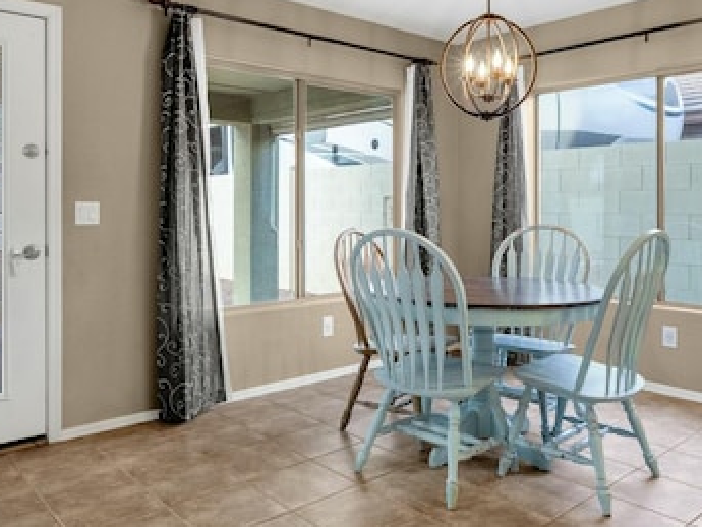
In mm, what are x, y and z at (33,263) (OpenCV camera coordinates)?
(-1541, -9, 3142)

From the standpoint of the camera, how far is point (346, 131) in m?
4.60

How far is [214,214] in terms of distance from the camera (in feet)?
12.8

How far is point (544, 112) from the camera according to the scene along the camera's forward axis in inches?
185

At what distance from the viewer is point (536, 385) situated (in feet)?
8.65

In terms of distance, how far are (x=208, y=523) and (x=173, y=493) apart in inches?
12.5

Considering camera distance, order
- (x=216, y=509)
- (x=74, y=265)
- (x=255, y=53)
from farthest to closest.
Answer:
1. (x=255, y=53)
2. (x=74, y=265)
3. (x=216, y=509)

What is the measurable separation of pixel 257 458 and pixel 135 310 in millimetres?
1078

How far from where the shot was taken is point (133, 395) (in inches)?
138

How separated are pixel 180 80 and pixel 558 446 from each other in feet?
8.54

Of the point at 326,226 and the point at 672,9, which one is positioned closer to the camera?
the point at 672,9

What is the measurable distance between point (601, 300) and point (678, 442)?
109 centimetres

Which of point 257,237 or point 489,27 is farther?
point 257,237

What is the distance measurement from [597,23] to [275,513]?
3.60 m

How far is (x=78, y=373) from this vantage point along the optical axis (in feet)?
10.9

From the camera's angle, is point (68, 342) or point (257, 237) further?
point (257, 237)

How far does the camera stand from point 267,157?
13.8 feet

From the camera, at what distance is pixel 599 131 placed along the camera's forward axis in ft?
14.3

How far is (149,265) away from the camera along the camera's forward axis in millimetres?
3516

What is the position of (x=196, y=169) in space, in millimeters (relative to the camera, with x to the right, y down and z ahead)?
(-856, -526, 3521)

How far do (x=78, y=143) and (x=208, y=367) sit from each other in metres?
1.39

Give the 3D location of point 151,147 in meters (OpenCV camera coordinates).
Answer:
(-1.09, -0.64, 3.46)

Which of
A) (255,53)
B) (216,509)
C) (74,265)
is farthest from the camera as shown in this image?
(255,53)
